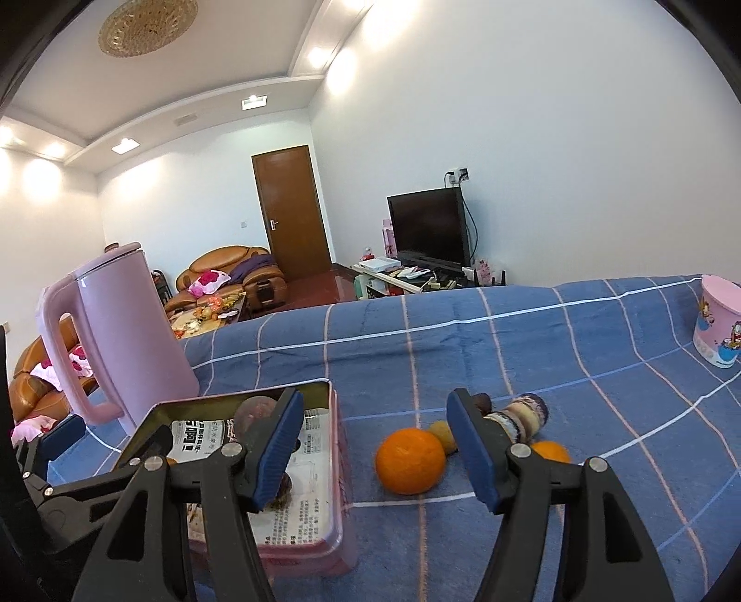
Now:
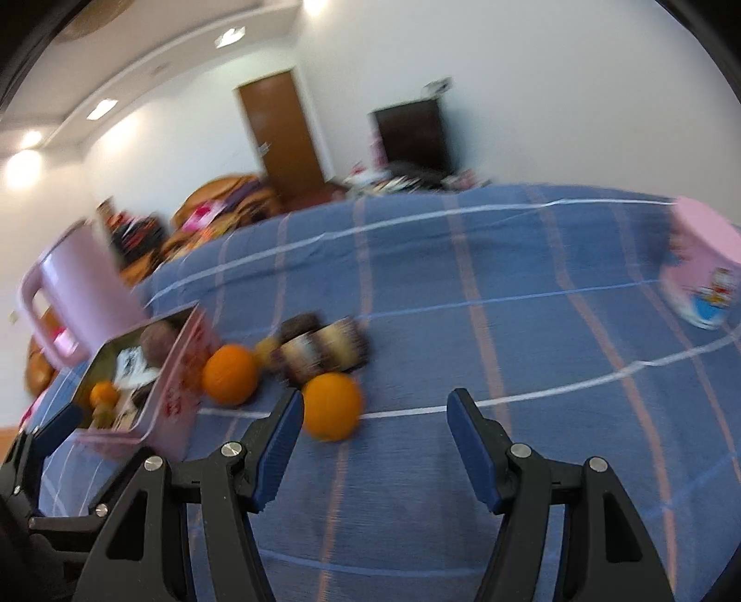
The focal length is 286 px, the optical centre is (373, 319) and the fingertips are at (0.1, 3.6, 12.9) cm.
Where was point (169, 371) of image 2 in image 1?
[333, 460]
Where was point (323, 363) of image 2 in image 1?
[519, 437]
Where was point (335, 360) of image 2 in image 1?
[528, 433]
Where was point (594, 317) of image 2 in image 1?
[666, 375]
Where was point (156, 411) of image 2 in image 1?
[338, 513]
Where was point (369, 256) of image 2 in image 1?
[505, 342]
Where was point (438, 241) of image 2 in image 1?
[558, 329]
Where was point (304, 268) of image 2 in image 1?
[437, 352]
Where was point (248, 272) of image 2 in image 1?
[366, 351]
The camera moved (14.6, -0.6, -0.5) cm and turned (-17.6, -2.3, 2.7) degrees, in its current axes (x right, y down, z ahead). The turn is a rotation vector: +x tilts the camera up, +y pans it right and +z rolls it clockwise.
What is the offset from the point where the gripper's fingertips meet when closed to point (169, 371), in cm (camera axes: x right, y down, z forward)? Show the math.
Match in image 1: (333, 460)
Lens distortion: too large to triangulate
Depth by eye ≈ 17.9 cm
Right of the camera ≈ -15.9 cm
Down from the camera ≈ 4.1 cm
From the fingertips = (right, down, depth) − fingertips = (-15.9, 4.1, 17.9) − (0.1, 3.6, 12.9) = (-16.0, 0.5, 5.0) cm
Between the fingers? no
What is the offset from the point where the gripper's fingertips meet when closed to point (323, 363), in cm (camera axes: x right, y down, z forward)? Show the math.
Match in image 1: (519, 437)
Lens distortion: too large to triangulate
Depth by eye ≈ 18.3 cm
Right of the camera = (x − centre x) × depth ÷ focal length = (323 − 373) × 18.3 ÷ 286 = -3.2 cm
Down from the camera = (y − centre y) × depth ÷ focal length = (363 − 319) × 18.3 ÷ 286 = 2.8 cm
From the fingertips = (right, down, depth) − fingertips = (-3.2, 2.8, 18.3) − (0.1, 3.6, 12.9) = (-3.3, -0.8, 5.4) cm
Between the fingers? no
